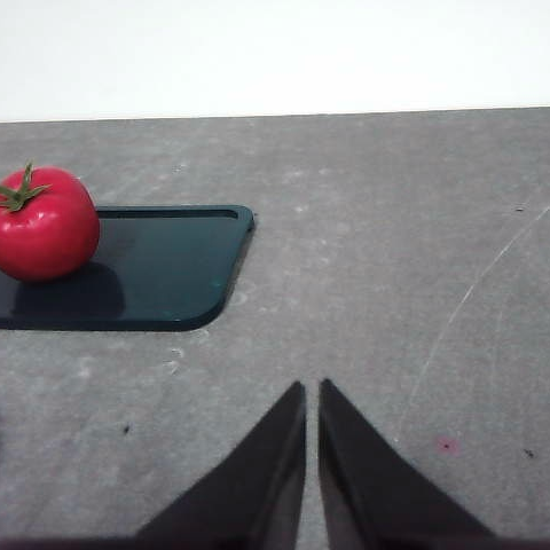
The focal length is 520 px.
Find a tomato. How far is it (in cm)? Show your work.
Location: (37, 224)
Edge pixels: (14, 172), (58, 276)
Size in the image = sqrt((58 - 14)**2 + (276 - 172)**2) = 113 px
Real size ~ 8.0 cm
Depth = focal length * real size / size in the image = 520 * 8.0 / 113 = 36.8 cm
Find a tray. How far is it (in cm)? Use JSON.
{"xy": [160, 269], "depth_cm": 38.4}
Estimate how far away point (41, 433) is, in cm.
26.5
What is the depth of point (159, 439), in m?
0.259
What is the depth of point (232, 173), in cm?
54.1
